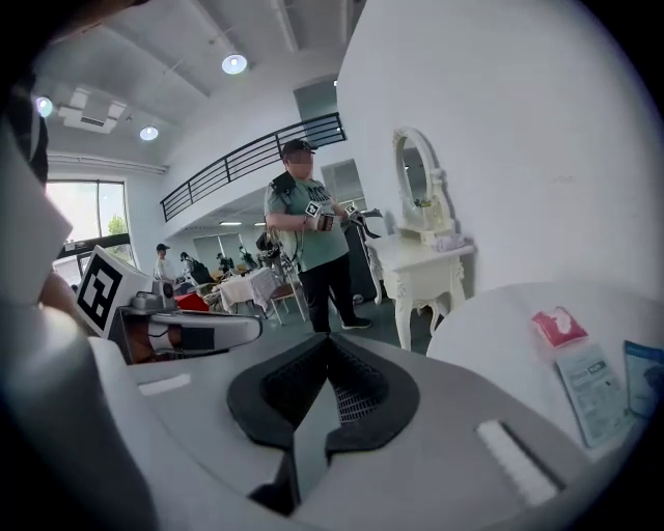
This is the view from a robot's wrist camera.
The surface at (361, 179) — depth, in feet? Answer in JSON.
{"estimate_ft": 9.7}

The surface at (227, 174) — depth, in feet? Answer in JSON.
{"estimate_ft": 11.1}

Could you estimate how far the surface at (312, 304) is from the camera, in feet? Answer in JSON.
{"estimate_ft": 4.3}

Does the surface at (270, 171) lie beyond 6.6 feet of the camera? Answer in JSON.
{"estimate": true}

